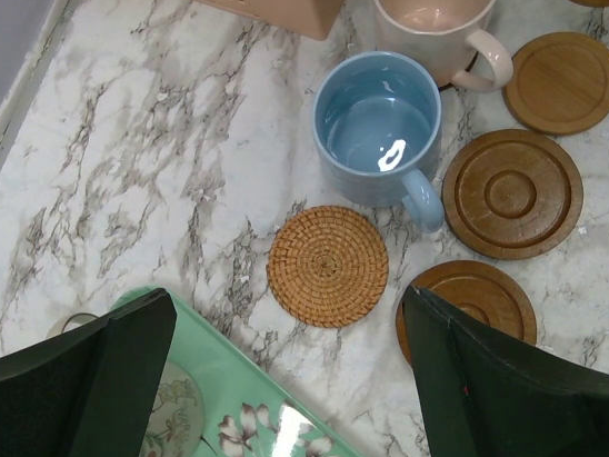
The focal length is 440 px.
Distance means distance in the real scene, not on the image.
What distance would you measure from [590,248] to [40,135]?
0.542 metres

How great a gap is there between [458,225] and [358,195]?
8.9 cm

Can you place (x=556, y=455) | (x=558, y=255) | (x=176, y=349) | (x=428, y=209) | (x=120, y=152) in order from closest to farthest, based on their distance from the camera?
1. (x=556, y=455)
2. (x=428, y=209)
3. (x=558, y=255)
4. (x=176, y=349)
5. (x=120, y=152)

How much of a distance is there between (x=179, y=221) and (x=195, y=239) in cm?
2.4

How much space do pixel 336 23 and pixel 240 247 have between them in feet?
0.756

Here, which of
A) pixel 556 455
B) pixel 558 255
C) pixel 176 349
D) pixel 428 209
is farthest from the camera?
pixel 176 349

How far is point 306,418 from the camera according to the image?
0.369 meters

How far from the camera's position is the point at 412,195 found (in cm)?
29.9

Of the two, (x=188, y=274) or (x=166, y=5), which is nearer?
(x=188, y=274)

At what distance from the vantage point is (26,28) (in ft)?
1.593

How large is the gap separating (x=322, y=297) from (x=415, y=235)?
97 millimetres

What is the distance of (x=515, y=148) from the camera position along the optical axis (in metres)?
0.362

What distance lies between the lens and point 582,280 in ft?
1.133

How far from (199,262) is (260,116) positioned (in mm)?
151

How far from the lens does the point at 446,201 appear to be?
0.365 meters

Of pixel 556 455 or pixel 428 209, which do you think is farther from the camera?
pixel 428 209

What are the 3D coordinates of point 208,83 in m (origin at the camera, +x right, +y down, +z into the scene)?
(-0.095, -0.143, 0.437)

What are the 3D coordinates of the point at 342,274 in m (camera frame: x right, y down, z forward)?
(0.033, 0.040, 0.379)

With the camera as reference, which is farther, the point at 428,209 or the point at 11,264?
the point at 11,264

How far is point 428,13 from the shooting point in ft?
1.284

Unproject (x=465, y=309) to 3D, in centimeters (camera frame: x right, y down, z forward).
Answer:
(13.2, 6.7, 35.3)

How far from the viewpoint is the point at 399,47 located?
32.8 cm

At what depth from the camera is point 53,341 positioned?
0.095 metres
